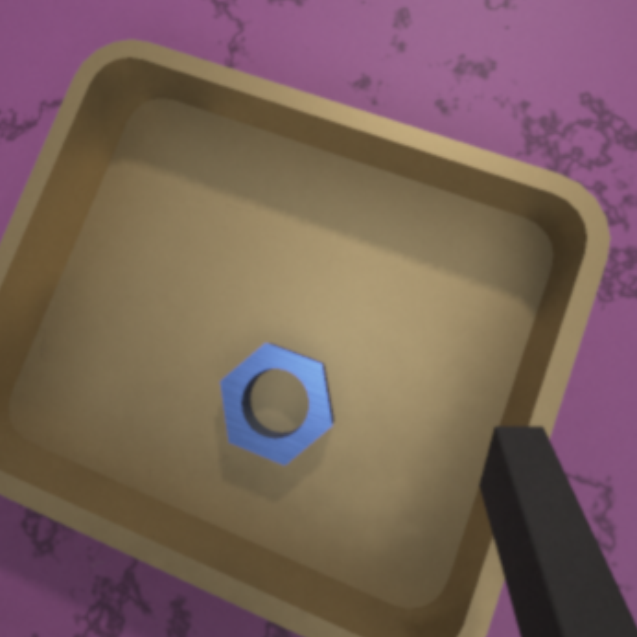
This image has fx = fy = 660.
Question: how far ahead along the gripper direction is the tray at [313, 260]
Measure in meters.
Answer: About 0.074 m

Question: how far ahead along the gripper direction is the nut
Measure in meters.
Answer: About 0.037 m

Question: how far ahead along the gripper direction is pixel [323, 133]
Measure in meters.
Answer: About 0.084 m

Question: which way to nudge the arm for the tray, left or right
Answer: Right

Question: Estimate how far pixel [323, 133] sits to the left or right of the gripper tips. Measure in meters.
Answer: Right 0.019 m

